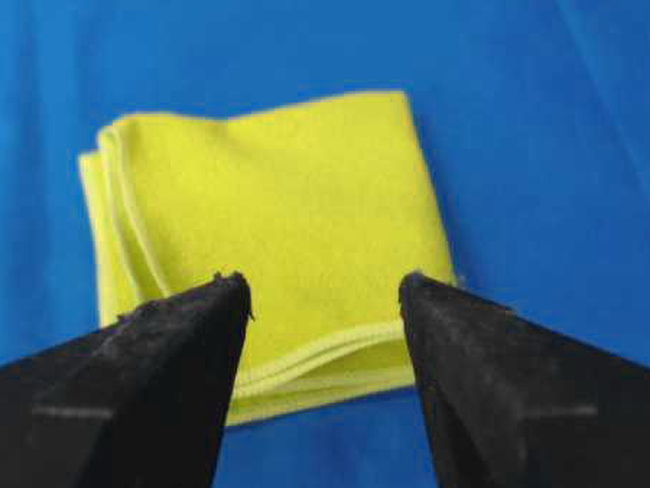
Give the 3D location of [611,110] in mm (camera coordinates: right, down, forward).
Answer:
(143, -67, 467)

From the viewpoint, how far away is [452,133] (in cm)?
45.9

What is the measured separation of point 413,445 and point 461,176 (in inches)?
5.43

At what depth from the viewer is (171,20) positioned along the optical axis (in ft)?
1.667

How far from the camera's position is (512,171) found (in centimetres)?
44.5

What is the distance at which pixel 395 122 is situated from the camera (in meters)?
0.435

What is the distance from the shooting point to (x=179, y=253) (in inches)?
15.75

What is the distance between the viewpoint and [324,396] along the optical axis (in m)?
0.376

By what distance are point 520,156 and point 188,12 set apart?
197mm

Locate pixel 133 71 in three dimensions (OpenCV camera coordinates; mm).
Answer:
(-99, -89, 486)

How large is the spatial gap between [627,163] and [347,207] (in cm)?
14.2

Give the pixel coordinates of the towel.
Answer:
(272, 234)

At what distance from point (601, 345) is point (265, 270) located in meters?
0.144

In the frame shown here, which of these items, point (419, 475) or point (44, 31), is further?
point (44, 31)

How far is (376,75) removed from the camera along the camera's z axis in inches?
18.98

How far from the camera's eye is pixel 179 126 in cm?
43.5

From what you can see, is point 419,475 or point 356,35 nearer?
point 419,475
